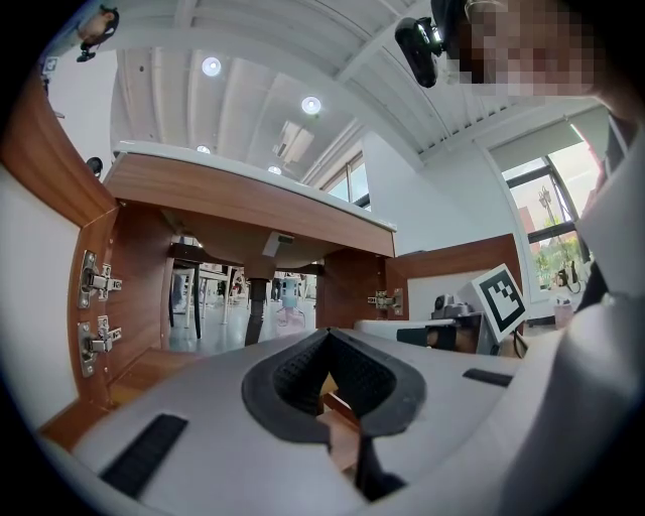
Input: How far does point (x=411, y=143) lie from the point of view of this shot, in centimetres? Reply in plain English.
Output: Looking through the camera, point (x=411, y=143) is about 198.0 centimetres away.
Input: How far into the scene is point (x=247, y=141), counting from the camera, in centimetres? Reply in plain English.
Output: Point (x=247, y=141) sits 477.1 centimetres from the camera.
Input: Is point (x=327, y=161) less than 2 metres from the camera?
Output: No
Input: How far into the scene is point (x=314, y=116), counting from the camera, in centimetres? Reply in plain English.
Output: The camera is separated from point (x=314, y=116) by 370.4 centimetres.
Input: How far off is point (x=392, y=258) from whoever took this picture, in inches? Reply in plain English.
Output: The camera sees point (x=392, y=258) at a depth of 13.4 inches.
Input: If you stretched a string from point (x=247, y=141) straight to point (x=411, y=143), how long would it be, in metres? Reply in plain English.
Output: Straight-line distance, point (x=247, y=141) to point (x=411, y=143): 5.848 metres.
